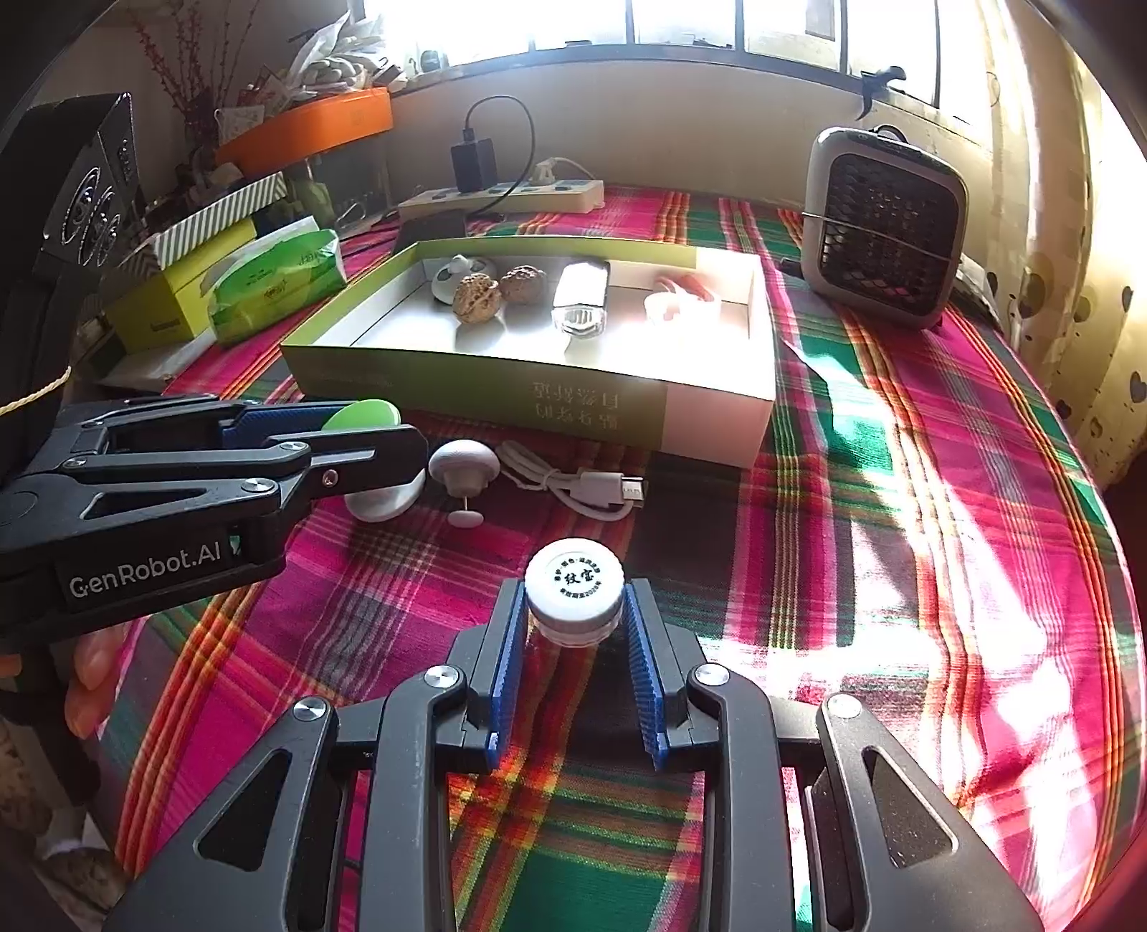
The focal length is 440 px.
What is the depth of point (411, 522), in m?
0.158
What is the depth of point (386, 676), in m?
0.119
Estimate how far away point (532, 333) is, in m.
0.236
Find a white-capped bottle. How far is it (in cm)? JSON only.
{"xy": [573, 590], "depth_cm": 11.2}
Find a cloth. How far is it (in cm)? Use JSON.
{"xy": [895, 573], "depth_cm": 12.6}
